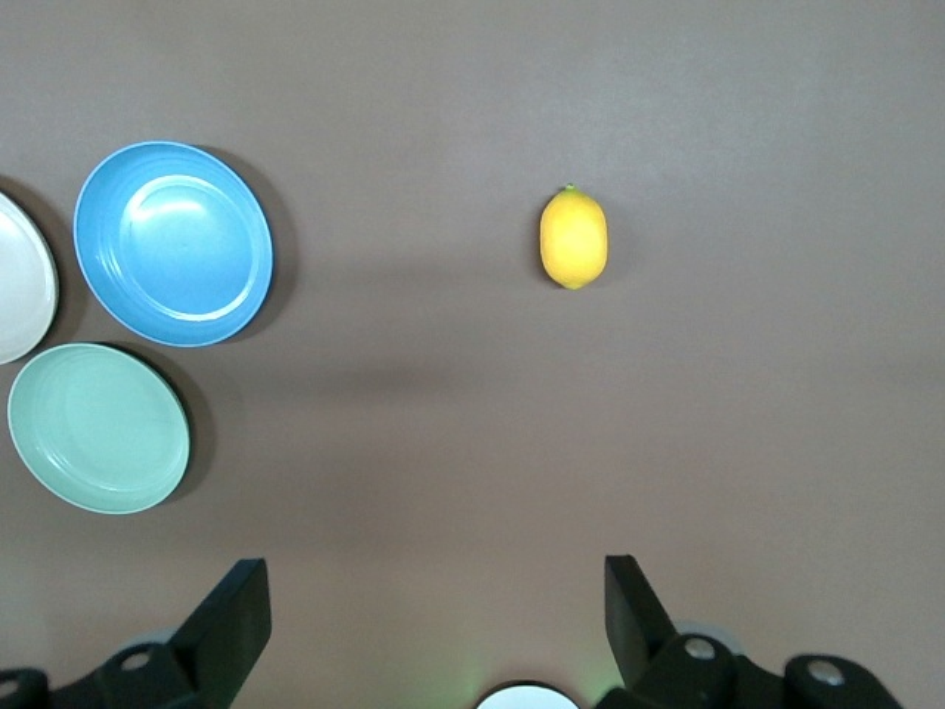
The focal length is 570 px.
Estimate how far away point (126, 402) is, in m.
0.616
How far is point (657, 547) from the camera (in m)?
0.624
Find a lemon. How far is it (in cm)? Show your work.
Location: (572, 229)
Opposite edges: (574, 185), (574, 288)
Span in the image = 288 - 185 = 103 px
True span ≈ 9.1 cm
Depth = focal length × true span / span in the image = 570 × 9.1 / 103 = 50.4 cm
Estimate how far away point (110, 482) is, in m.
0.644
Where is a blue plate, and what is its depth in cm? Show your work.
Location: (172, 229)
Opposite edges: (173, 142), (173, 344)
Span in the image = 344 - 142 = 202 px
True span ≈ 19.8 cm
Depth = focal length × true span / span in the image = 570 × 19.8 / 202 = 55.9 cm
